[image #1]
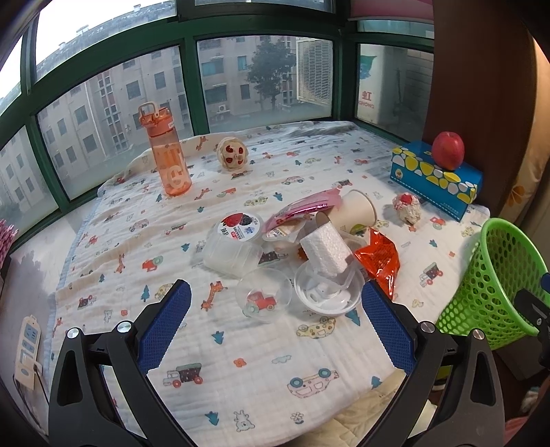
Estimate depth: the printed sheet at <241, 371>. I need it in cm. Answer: 19.8
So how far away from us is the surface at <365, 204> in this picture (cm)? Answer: 32.4
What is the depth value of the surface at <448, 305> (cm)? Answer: 21.8
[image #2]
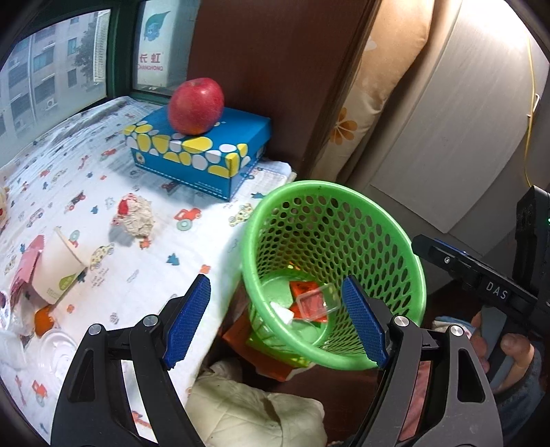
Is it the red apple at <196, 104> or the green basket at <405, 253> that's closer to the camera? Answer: red apple
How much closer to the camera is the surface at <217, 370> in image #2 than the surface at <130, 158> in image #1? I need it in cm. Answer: 20.5
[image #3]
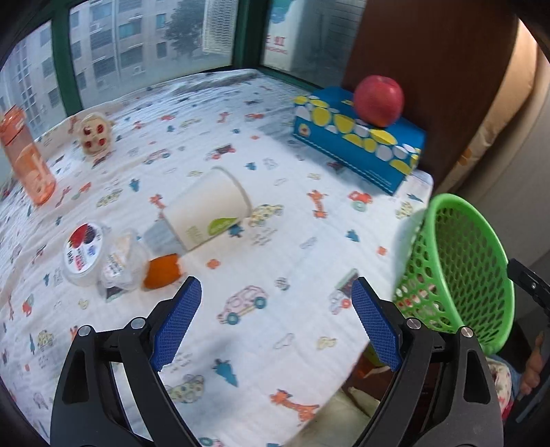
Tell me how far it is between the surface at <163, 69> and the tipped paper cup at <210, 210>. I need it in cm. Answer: 62.3
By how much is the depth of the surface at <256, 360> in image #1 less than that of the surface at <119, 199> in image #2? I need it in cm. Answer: 7.2
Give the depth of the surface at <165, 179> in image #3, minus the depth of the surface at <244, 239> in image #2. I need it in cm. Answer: 6.2
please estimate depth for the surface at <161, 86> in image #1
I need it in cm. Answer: 50.2
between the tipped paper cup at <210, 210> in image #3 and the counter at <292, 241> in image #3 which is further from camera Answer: counter
